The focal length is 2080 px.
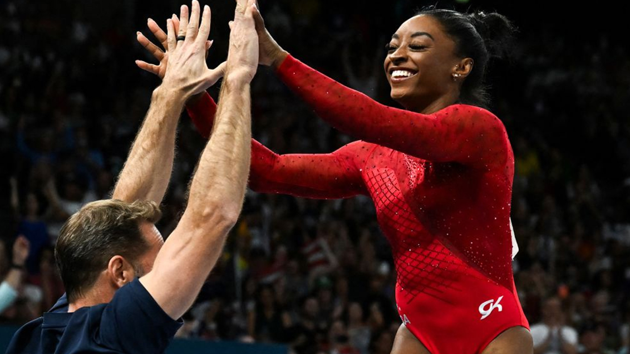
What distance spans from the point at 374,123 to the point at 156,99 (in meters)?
1.30

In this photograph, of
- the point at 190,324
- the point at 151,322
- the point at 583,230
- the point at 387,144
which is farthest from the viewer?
the point at 583,230

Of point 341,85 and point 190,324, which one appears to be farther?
point 190,324

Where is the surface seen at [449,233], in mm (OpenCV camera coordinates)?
(435, 184, 6741)

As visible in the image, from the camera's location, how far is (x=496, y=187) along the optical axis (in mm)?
6746

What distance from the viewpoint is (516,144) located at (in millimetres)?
28705

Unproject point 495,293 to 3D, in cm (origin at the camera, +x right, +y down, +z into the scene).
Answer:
(58, 38, 673)

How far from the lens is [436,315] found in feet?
22.1

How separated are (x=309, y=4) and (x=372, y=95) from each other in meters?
6.76

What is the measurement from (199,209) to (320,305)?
46.2 feet

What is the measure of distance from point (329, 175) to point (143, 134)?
67 cm

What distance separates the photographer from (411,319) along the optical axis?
6.85m

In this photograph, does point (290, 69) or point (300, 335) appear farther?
point (300, 335)

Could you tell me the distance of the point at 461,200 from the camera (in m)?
6.72

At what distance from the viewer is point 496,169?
6738mm

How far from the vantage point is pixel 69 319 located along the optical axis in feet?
18.5

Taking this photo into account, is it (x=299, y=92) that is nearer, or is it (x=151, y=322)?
(x=151, y=322)

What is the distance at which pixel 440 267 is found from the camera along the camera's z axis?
6740 mm

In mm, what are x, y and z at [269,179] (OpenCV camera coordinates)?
(-161, 10, 7292)

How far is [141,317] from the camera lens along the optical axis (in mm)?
5181

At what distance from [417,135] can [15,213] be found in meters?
12.8

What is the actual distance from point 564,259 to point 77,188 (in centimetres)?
872

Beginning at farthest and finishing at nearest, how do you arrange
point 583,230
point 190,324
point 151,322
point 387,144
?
point 583,230, point 190,324, point 387,144, point 151,322
